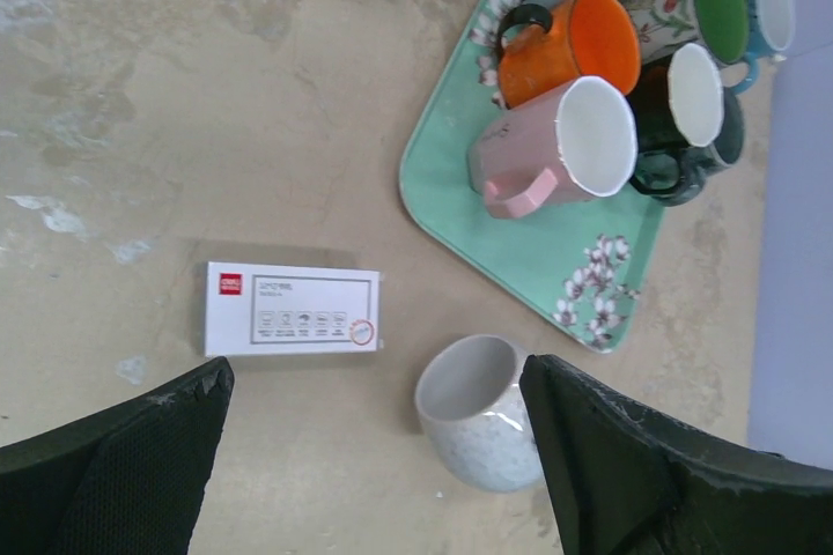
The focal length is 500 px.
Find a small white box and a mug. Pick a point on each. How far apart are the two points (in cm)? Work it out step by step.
Small white box: at (281, 309), depth ~ 30.3 cm
Mug: at (469, 401), depth ~ 31.5 cm
Offset in the image plane ~ 13.0 cm
Depth offset = 31.5 - 30.3 = 1.2 cm
Distance = sqrt(offset in the image plane**2 + depth offset**2) = sqrt(13.0**2 + 1.2**2) = 13.1 cm
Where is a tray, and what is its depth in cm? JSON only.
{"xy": [564, 257], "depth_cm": 48.3}
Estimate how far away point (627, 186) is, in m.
0.539
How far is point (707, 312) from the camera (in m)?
0.633
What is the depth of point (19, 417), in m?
0.261
